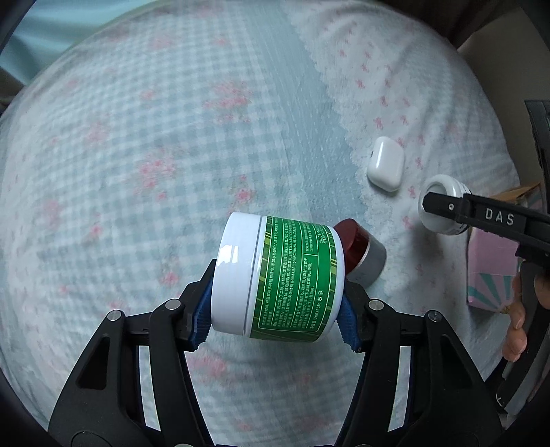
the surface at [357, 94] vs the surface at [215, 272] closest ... the surface at [215, 272]
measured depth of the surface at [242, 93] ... 8 in
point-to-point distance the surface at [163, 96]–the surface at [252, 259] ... 8 in
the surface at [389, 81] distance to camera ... 9 in
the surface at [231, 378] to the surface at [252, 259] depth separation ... 3 in
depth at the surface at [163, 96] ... 7 in
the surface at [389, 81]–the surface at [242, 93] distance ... 8 in
